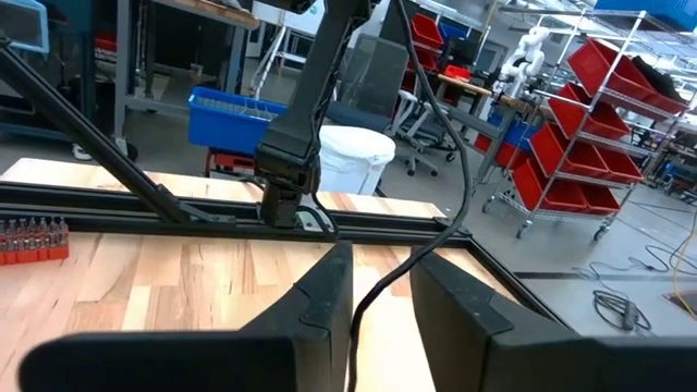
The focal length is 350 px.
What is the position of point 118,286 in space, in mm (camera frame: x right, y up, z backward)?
(-239, -92, -359)

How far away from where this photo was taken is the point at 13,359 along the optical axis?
0.27 metres

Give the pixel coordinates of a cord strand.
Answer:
(378, 286)

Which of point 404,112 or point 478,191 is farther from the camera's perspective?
point 478,191

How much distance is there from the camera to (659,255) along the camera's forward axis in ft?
11.26

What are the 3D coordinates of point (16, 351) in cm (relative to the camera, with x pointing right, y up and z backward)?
(-26.3, -12.1, -27.6)

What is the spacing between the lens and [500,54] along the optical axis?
15.616 feet

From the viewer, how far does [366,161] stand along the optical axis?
1.68 m

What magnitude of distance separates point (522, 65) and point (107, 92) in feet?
10.11

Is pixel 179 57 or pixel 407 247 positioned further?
pixel 179 57

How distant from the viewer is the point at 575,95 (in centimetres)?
263.3

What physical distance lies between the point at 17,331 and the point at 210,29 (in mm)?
2928

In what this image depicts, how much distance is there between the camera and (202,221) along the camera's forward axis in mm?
467

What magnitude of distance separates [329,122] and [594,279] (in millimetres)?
2286

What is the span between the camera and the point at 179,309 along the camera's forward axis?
1.167 feet

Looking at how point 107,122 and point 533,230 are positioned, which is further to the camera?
point 533,230

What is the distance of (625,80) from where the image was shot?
2.46 metres

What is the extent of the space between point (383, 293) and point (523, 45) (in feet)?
10.34
